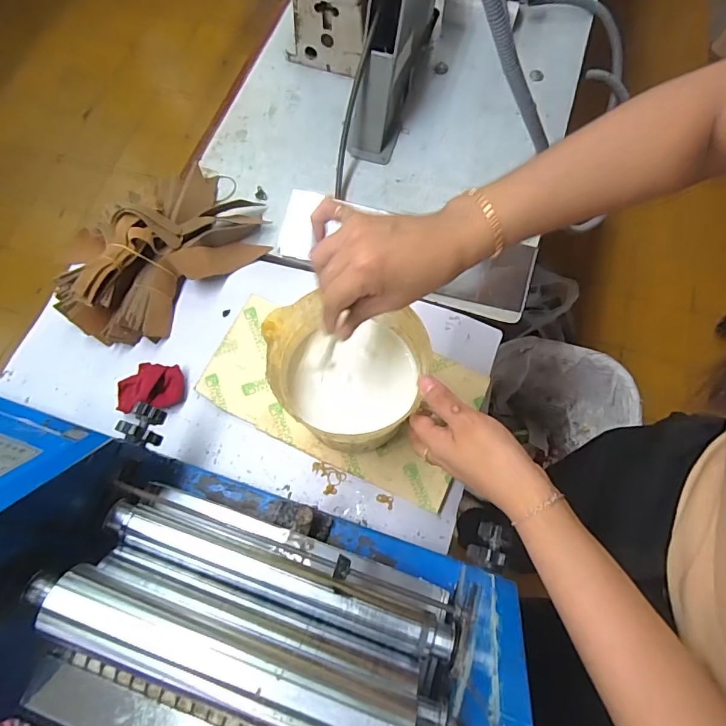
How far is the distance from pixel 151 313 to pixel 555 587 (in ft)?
1.666

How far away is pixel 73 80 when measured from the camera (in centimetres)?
170.2

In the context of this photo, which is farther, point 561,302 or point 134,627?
point 561,302

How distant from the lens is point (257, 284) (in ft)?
2.005

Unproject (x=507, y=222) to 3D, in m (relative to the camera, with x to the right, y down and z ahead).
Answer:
(0.103, -0.100, 0.332)

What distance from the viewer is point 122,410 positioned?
0.530 metres

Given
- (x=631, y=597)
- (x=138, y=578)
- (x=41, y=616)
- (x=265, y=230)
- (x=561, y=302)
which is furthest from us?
(x=561, y=302)

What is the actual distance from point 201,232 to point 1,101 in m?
1.591

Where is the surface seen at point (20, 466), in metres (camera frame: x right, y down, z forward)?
(-0.266, 0.080, 0.361)

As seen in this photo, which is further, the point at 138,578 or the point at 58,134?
the point at 58,134

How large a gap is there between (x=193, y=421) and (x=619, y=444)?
502mm

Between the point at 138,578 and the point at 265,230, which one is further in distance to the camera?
the point at 265,230

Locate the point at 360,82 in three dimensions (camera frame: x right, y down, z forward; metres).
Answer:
(-0.004, -0.374, 0.622)

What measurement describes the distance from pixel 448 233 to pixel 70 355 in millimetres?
504

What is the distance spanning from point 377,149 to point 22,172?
1602 millimetres

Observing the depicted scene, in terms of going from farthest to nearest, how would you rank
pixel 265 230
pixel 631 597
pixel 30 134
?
pixel 30 134 → pixel 265 230 → pixel 631 597

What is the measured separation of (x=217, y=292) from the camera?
1.965ft

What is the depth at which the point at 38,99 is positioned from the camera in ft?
5.390

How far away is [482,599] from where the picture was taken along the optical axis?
36.7 cm

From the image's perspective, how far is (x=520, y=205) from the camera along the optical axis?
1.074 ft

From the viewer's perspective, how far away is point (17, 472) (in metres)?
0.352

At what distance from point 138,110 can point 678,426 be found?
2.106 meters

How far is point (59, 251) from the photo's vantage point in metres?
1.575
